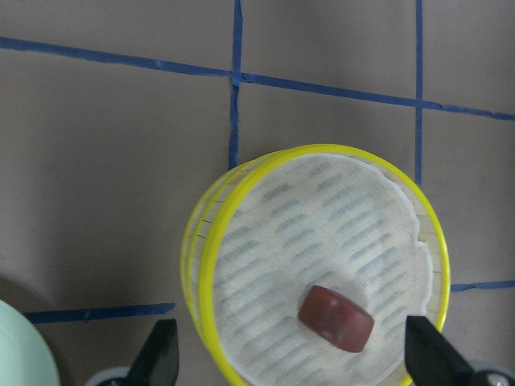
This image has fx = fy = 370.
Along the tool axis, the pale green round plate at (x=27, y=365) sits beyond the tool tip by 15.5 cm.
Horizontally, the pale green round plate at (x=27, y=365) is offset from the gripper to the left.
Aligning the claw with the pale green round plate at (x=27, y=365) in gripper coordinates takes 21.9 cm to the left and 11.2 cm down.
